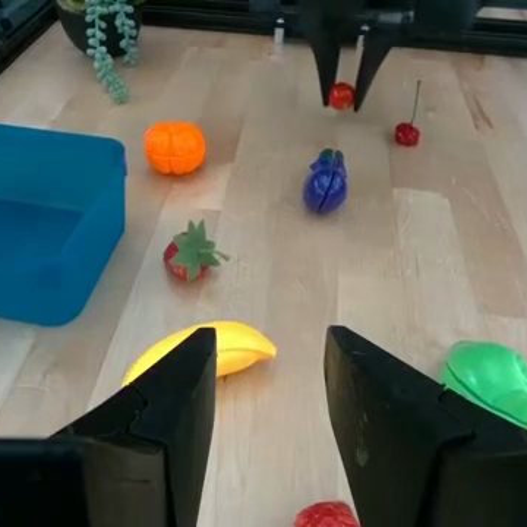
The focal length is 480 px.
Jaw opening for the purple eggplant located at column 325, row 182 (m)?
approximately 0.031 m
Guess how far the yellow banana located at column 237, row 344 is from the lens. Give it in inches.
approximately 10.3 in
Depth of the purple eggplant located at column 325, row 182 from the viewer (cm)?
approximately 36.3 cm
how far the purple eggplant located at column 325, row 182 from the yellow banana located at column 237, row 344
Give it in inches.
approximately 6.4 in
